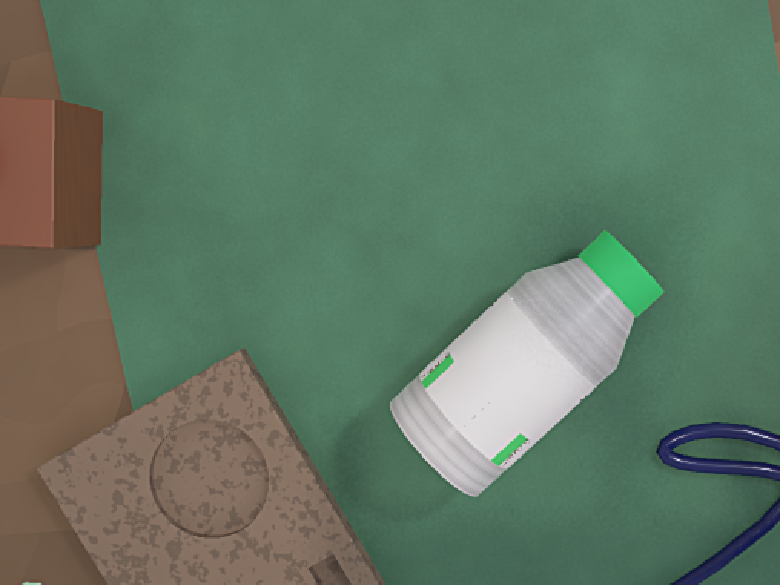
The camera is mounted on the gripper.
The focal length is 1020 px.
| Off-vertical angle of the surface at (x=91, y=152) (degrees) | 0 |
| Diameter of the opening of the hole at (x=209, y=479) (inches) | 2 |
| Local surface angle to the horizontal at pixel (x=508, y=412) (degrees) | 15 |
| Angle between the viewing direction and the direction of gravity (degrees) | 8 |
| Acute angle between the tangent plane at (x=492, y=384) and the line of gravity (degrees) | 78 |
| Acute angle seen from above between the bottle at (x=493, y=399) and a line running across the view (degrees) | 44 |
